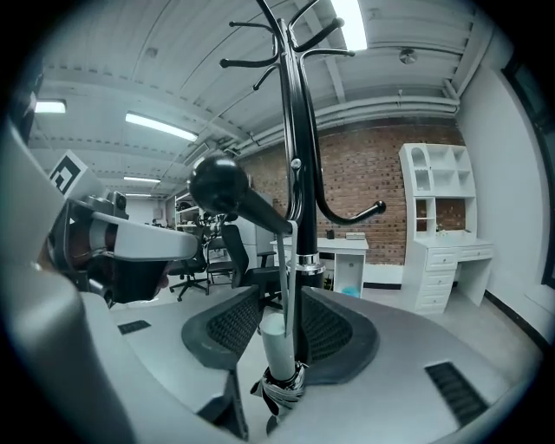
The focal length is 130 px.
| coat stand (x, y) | (299,156) |
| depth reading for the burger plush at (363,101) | Not in view |
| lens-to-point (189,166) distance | 294cm |
